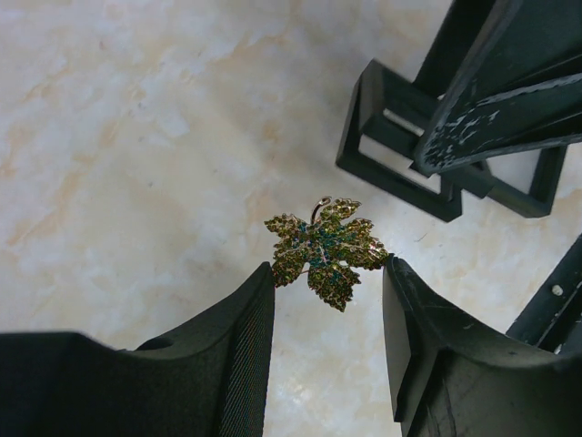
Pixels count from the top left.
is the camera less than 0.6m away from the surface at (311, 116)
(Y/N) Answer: Y.
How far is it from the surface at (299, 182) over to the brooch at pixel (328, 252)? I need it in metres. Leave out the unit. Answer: 0.107
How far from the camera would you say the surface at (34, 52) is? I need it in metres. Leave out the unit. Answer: 0.224
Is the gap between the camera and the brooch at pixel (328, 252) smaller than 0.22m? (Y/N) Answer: Y.
